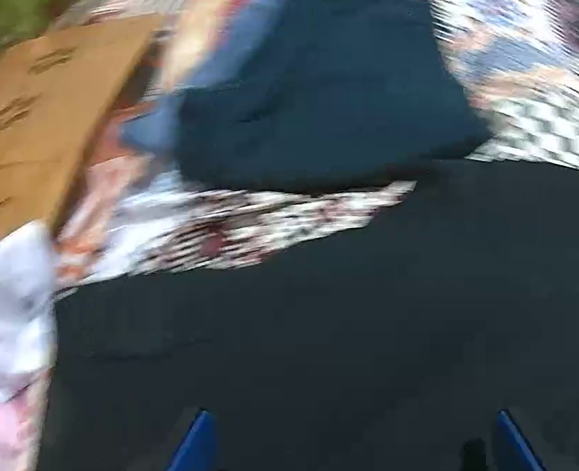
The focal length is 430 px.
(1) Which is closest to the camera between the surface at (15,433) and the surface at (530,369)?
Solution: The surface at (530,369).
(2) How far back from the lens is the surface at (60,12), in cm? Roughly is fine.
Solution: 84 cm.
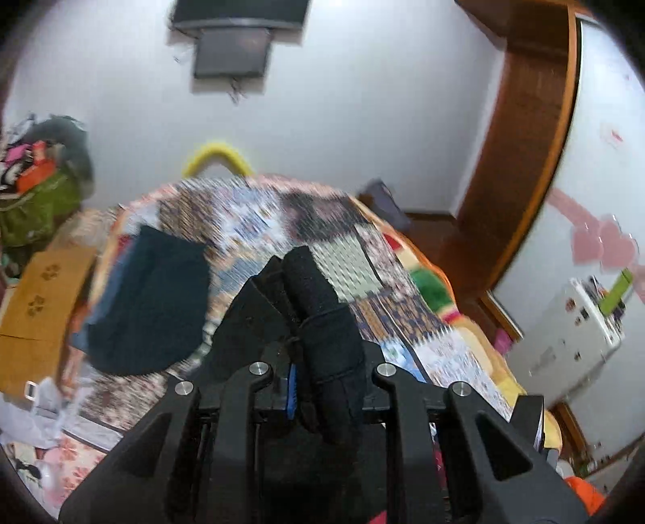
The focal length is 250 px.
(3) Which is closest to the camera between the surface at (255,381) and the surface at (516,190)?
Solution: The surface at (255,381).
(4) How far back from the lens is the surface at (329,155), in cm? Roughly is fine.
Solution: 152 cm.
